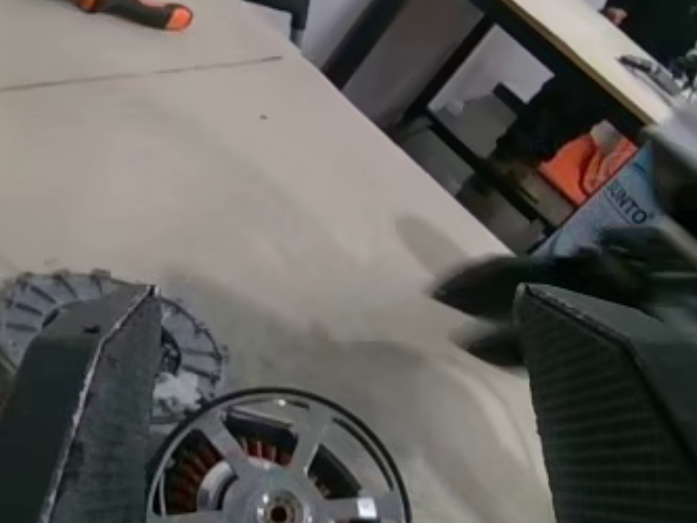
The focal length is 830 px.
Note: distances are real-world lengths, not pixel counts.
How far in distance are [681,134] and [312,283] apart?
0.631ft

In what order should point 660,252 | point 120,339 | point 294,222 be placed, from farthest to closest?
1. point 294,222
2. point 660,252
3. point 120,339

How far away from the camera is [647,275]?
0.341 m

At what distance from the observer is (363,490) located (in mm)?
286

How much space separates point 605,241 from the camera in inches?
14.15

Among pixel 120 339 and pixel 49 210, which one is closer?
pixel 120 339

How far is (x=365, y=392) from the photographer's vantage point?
15.88 inches

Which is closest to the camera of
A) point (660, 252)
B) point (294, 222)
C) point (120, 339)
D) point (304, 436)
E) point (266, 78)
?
point (120, 339)

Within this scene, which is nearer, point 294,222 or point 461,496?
point 461,496

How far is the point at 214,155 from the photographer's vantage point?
0.476m

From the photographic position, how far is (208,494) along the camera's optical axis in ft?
0.847

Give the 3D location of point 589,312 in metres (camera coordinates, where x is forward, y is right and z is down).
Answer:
(0.094, 0.026, 0.006)

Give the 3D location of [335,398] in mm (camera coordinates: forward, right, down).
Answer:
(385, -7, 65)

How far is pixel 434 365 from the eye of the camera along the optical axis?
1.516 feet

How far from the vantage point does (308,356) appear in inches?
15.56

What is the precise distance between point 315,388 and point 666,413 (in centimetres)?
31.4

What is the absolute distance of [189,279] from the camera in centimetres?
37.8

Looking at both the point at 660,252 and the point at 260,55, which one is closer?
the point at 660,252

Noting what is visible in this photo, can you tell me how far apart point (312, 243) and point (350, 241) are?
3.7cm

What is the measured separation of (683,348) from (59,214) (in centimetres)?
31.4

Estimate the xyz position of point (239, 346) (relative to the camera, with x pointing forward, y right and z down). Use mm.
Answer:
(367, -50, 39)

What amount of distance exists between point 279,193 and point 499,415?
7.04 inches

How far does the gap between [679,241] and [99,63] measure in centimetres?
32.5
